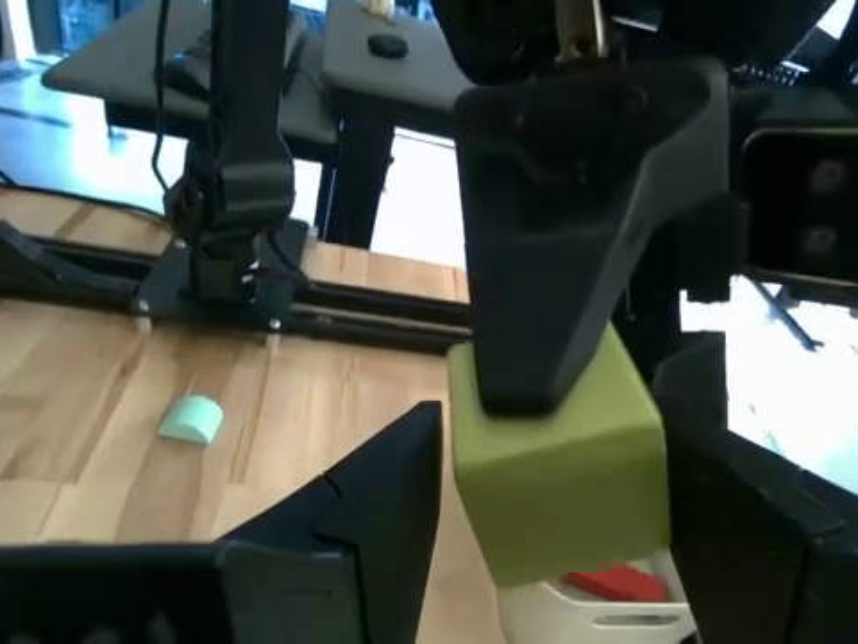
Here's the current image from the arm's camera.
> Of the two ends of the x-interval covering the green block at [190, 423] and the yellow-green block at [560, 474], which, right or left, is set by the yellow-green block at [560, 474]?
right
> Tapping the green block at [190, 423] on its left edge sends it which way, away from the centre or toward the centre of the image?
toward the centre
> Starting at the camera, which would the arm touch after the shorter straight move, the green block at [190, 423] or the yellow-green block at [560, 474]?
the yellow-green block
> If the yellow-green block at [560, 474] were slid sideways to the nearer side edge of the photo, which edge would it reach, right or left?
right
